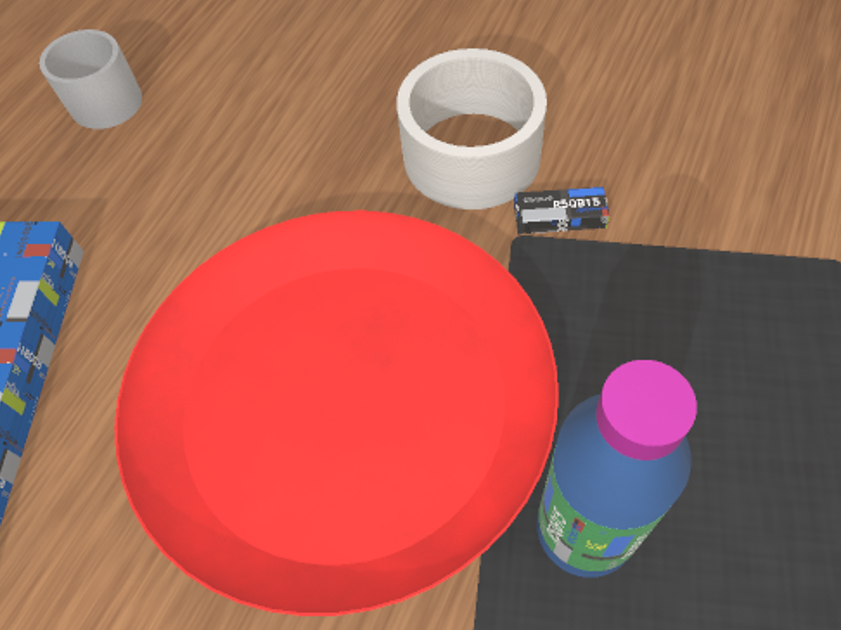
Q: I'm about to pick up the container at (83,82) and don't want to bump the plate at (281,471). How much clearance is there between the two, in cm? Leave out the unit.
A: 16.0
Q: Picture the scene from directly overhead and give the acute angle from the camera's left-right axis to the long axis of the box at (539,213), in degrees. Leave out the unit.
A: 3
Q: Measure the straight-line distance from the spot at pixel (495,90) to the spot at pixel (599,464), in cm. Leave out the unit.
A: 31.3
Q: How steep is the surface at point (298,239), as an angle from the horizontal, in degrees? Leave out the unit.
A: 41
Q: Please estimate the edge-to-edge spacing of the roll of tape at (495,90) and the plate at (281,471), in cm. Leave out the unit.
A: 3.4
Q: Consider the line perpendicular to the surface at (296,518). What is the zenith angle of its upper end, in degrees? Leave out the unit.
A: 0
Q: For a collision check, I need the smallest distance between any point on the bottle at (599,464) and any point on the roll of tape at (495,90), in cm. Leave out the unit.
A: 18.4
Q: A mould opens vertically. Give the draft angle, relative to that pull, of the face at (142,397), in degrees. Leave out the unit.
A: 49
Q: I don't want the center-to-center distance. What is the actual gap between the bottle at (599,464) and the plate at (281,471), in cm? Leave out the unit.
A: 0.5
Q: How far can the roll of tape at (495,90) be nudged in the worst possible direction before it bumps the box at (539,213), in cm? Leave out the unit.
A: 0.5
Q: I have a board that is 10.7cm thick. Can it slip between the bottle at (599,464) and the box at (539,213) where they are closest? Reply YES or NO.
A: YES.
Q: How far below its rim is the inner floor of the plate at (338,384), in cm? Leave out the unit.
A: 2.1
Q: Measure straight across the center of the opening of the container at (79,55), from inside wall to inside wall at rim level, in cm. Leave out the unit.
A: 4.4
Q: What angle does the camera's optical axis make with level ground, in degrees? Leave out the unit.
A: 59
